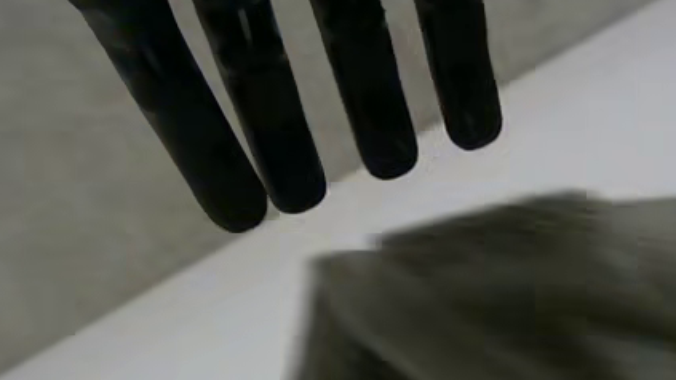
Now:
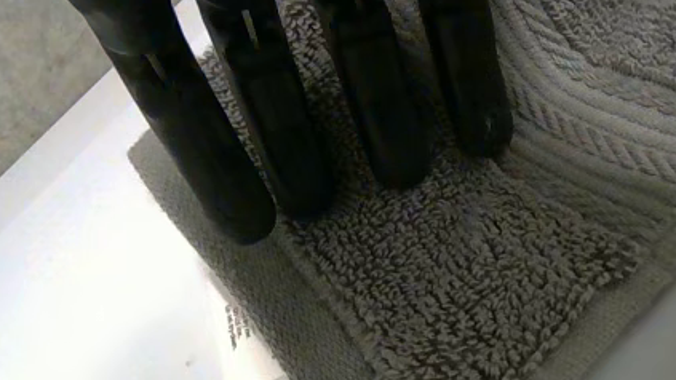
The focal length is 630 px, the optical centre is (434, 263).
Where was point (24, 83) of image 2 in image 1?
[137, 256]
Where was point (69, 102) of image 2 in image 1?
[165, 276]
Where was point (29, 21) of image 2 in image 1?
[157, 213]
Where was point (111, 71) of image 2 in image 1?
[205, 259]
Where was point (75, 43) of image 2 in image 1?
[185, 234]
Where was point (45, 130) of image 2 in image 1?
[140, 293]
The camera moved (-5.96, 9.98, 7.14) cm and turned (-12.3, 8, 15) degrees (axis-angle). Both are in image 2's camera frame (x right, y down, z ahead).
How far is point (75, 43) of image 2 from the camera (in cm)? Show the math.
In image 1: (185, 234)
Lens distortion: small
With the camera's turn undone = (185, 234) rotated by (12.3, -8, -15) degrees = (53, 175)
Shift in y = 175 − 43 = 132 px
Pixels from centre = 175 − 263 = -88 px
Depth = (focal length × move down − pixels from centre × move ahead) / shift = (630 × 9.98 − (-88) × 7.14) / 132 = (6287.4 − (-628.32)) / 132 = 6915.72 / 132 = 52.4 cm
